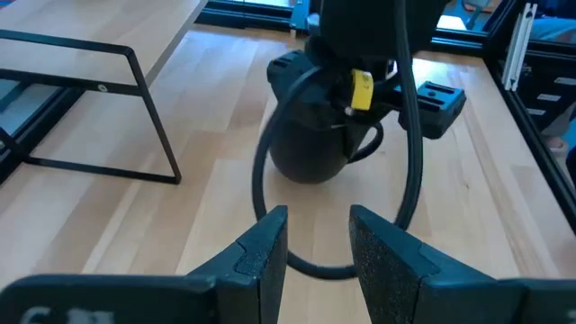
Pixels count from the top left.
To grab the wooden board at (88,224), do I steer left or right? left
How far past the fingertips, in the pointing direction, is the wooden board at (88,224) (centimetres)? 18.8
